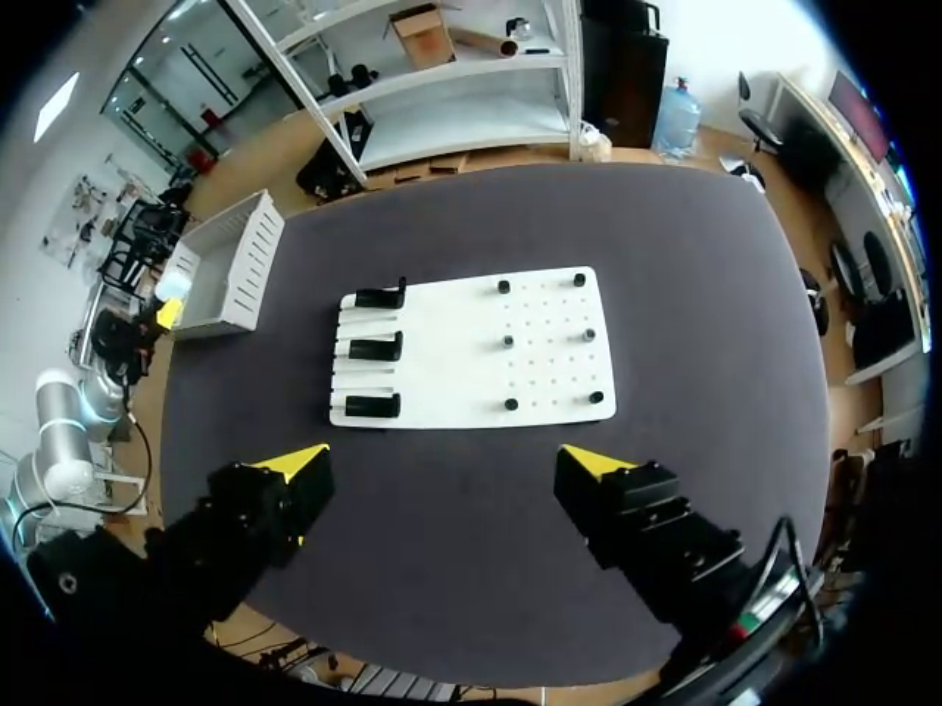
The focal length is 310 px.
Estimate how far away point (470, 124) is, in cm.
130.4
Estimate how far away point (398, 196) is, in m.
0.42
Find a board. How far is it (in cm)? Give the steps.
Location: (471, 346)
Edges: (463, 278), (474, 428)
Size in the image = √((474 - 463)² + (428 - 278)²) = 150 px
Actual size ≈ 15.9 cm
Distance = focal length × actual size / size in the image = 310 × 15.9 / 150 = 32.9 cm
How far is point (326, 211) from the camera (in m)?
0.46
